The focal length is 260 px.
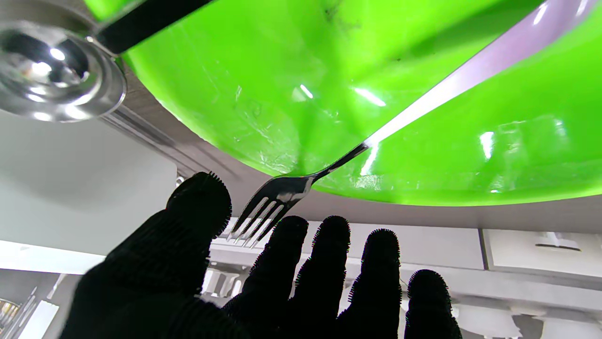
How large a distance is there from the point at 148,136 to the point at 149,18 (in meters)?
0.201

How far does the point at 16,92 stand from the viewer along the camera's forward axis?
66 mm

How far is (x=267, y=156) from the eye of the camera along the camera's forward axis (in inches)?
4.70

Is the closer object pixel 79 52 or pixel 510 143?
pixel 79 52

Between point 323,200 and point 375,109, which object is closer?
point 375,109

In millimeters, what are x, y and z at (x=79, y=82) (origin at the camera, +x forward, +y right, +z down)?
(67, -56, -25)

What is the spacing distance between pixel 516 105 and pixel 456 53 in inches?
1.35

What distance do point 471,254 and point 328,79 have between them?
0.342 metres

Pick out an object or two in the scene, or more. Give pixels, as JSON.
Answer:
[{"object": "fork", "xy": [281, 193]}]

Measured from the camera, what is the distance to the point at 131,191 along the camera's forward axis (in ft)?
0.588

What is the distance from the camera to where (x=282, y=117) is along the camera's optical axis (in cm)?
11.5

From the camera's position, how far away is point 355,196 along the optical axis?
5.41 inches

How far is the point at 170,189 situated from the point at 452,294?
347mm

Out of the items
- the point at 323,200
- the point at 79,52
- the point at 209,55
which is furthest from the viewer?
the point at 323,200

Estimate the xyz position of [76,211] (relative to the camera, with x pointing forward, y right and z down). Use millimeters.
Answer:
(142, -121, 18)

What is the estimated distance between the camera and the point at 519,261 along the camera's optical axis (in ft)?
1.031

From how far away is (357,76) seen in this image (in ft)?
0.377

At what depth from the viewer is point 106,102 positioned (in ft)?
0.232
